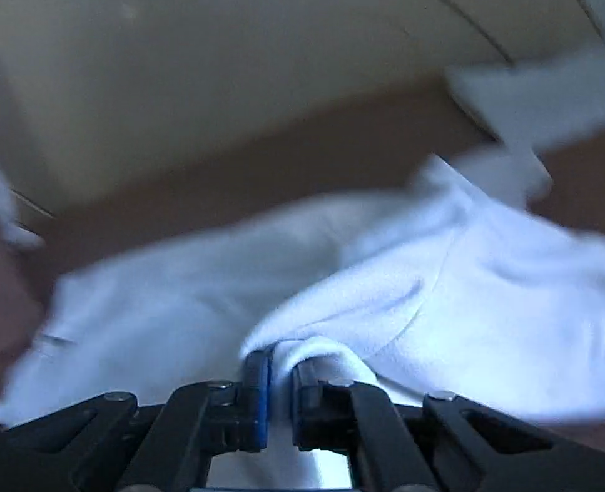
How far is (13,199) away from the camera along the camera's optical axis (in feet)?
2.047

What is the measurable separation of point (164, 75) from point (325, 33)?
0.242 meters

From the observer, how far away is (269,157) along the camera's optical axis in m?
0.615

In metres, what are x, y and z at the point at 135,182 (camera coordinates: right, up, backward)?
(-0.250, 0.099, -0.673)

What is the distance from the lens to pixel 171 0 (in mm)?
565

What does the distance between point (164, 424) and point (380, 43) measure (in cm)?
69.9

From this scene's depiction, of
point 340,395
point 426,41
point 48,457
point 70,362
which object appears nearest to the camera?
point 48,457

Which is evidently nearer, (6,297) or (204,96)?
(6,297)

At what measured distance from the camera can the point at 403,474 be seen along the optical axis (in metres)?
0.066

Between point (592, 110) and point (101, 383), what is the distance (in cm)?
58.6

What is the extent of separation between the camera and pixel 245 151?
65.1 centimetres

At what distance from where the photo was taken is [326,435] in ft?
0.324

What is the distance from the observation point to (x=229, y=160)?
644mm

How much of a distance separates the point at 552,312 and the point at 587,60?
0.481 meters

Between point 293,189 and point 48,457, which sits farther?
point 293,189

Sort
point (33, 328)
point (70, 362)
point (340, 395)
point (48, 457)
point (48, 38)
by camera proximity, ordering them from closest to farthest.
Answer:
1. point (48, 457)
2. point (340, 395)
3. point (70, 362)
4. point (33, 328)
5. point (48, 38)

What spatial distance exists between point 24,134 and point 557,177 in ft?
2.254

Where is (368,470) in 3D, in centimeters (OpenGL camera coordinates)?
(1.1, -3.6, -6.9)

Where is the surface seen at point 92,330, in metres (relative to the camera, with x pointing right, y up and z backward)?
(-0.176, -0.069, -0.361)

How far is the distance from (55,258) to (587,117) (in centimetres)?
68.0

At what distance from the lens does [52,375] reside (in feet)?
1.085

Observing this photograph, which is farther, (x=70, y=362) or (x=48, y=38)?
(x=48, y=38)

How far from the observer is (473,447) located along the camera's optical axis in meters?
0.072
